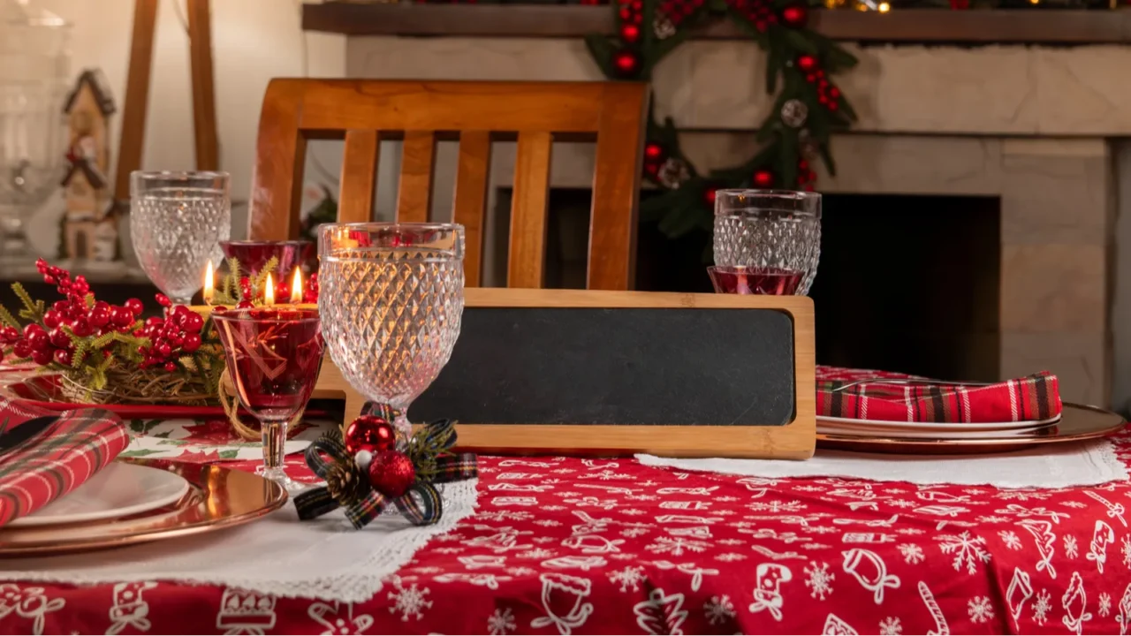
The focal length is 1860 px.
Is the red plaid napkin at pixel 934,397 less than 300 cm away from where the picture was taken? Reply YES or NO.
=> YES.
